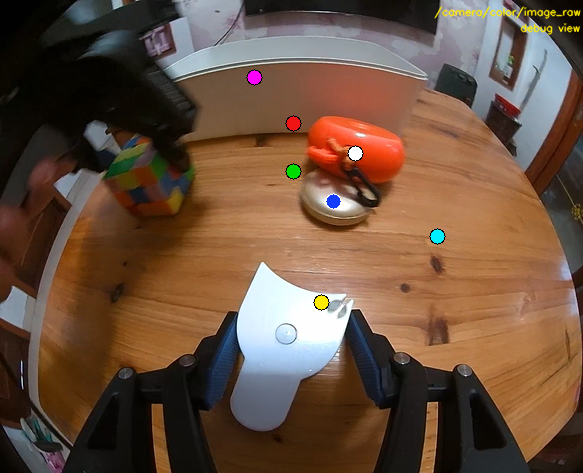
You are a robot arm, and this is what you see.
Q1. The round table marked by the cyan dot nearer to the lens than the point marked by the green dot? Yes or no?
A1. Yes

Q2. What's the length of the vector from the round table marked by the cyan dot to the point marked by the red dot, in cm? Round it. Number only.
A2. 17

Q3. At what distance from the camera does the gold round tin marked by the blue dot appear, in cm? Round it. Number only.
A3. 14

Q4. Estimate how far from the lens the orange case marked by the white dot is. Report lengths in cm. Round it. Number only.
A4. 13

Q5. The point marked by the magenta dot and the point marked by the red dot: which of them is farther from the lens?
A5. point marked by the red dot

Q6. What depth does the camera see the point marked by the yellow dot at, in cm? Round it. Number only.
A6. 11

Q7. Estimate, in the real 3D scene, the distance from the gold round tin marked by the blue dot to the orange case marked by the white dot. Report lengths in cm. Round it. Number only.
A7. 4

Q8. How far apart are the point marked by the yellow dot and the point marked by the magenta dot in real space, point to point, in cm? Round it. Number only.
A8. 19

